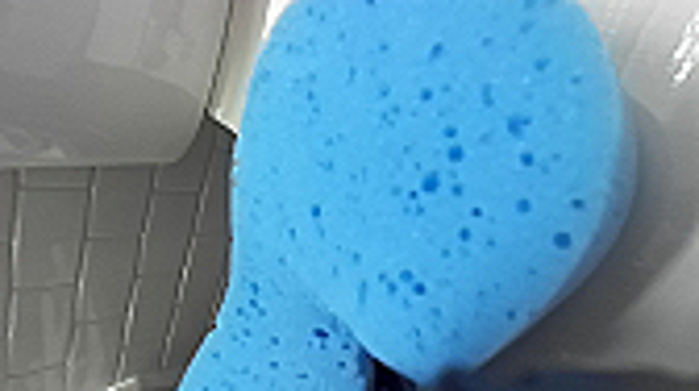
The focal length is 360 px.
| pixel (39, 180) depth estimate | 455 mm |
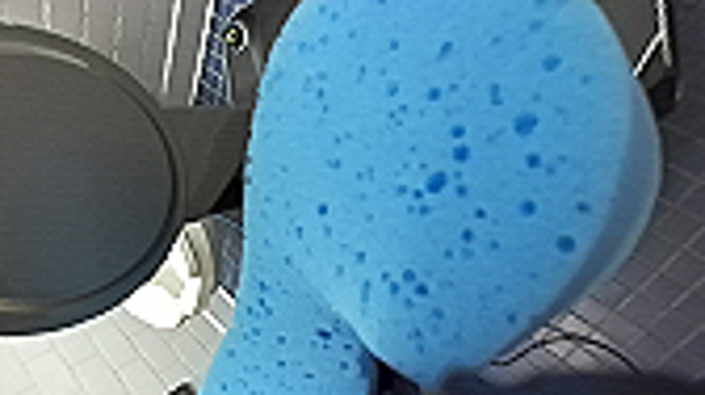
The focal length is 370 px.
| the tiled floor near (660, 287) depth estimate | 584 mm |
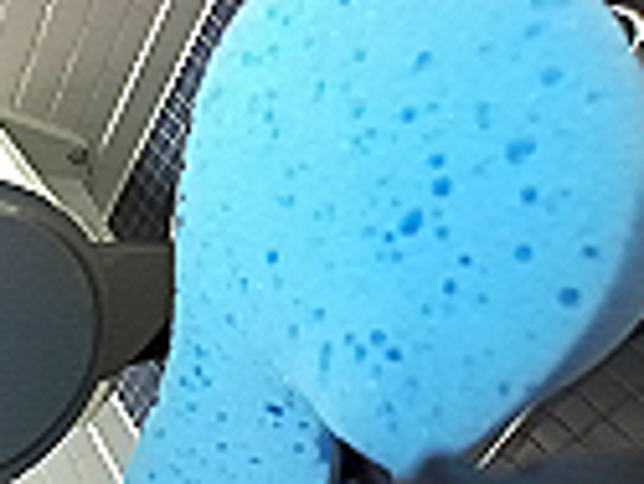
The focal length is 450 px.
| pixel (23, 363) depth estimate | 176 mm |
